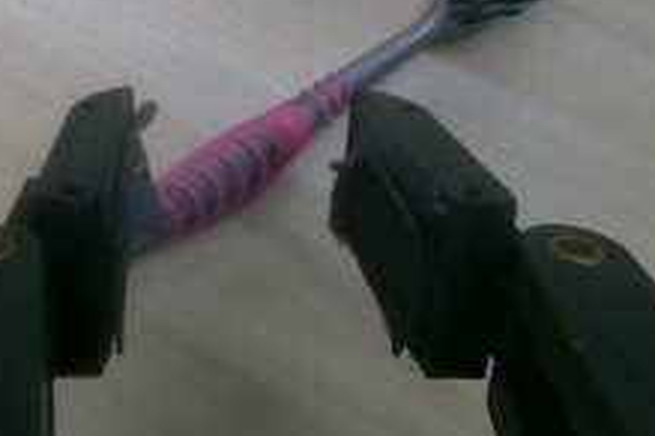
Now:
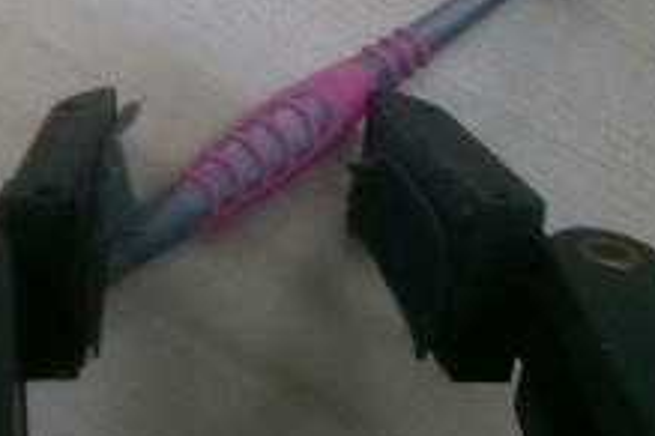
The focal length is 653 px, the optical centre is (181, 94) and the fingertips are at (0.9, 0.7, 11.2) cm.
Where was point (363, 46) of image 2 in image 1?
[297, 88]
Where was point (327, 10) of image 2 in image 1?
[261, 56]
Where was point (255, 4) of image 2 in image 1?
[200, 51]
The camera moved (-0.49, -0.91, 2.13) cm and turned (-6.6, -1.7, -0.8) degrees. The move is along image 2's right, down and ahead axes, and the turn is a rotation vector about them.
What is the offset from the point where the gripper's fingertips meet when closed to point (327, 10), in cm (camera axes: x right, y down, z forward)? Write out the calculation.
Same point in image 1: (261, 56)
Lens distortion: small
Without the rotation = (261, 56) rotated by (6.6, 1.7, 0.8) degrees = (283, -19)
Shift in x = 283 - 327 = -44 px
Pixels from centre = 283 - 181 = 102 px
Depth = (focal length * move right - pixels from centre * move ahead) / shift = (653 * (-0.49) - 102 * 2.13) / (-44) = (-319.97 - 217.26) / (-44) = -537.23 / (-44) = 12.2 cm
Right of the camera = (x - centre x) * depth / focal length = (327 - 181) * 12.2 / 653 = 2.7 cm
Down from the camera = (y - centre y) * depth / focal length = (10 - 94) * 12.2 / 653 = -1.6 cm
Offset = (right, down, depth) - fingertips = (2.7, -1.6, 12.2) - (0.9, 0.7, 11.2) = (1.8, -2.3, 1.0) cm
Would the fingertips close on that exact spot? no
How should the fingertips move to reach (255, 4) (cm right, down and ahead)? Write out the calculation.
Same point in image 1: (200, 51)
Lens distortion: small
Without the rotation = (200, 51) rotated by (6.6, 1.7, 0.8) degrees = (221, -25)
Shift in x = 221 - 255 = -34 px
Pixels from centre = 221 - 181 = 40 px
Depth = (focal length * move right - pixels from centre * move ahead) / shift = (653 * (-0.49) - 40 * 2.13) / (-34) = (-319.97 - 85.2) / (-34) = -405.17 / (-34) = 11.9 cm
Right of the camera = (x - centre x) * depth / focal length = (255 - 181) * 11.9 / 653 = 1.3 cm
Down from the camera = (y - centre y) * depth / focal length = (4 - 94) * 11.9 / 653 = -1.6 cm
Offset = (right, down, depth) - fingertips = (1.3, -1.6, 11.9) - (0.9, 0.7, 11.2) = (0.4, -2.3, 0.7) cm
Would the fingertips close on that exact spot? no
